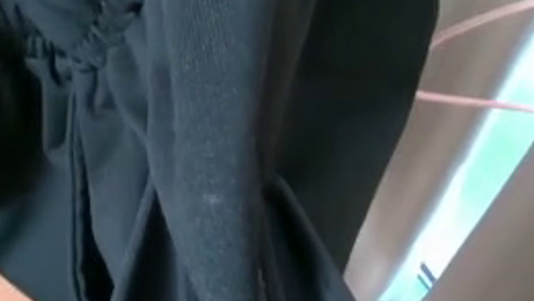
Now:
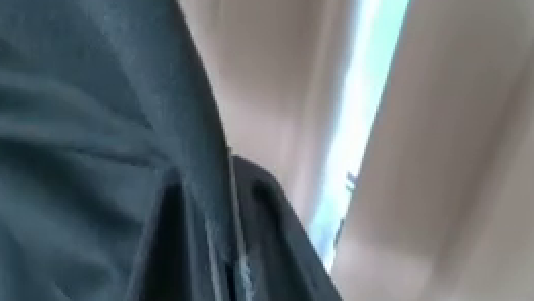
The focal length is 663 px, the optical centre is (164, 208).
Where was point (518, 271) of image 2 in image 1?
out of view
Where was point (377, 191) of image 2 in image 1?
[460, 286]
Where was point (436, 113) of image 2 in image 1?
out of view
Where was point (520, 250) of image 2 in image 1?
out of view
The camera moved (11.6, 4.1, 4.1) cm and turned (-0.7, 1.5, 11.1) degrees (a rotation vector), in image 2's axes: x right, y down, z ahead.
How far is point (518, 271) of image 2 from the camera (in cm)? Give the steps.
Match in image 1: out of view, so can't triangulate
Depth by eye ≈ 79.9 cm
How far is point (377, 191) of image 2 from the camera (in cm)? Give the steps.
Match in image 1: (460, 286)
Lens distortion: small
With the camera's turn undone = (460, 286) rotated by (0.7, -1.5, -11.1) degrees = (448, 221)
Parallax in x = 448 - 377 = 71 px
Pixels from centre = 448 - 164 = 284 px
Depth = (focal length * move right - pixels from centre * move ahead) / parallax = (663 * 11.6 - 284 * 4.1) / 71 = (7690.8 - 1164.4) / 71 = 6526.4 / 71 = 91.9 cm
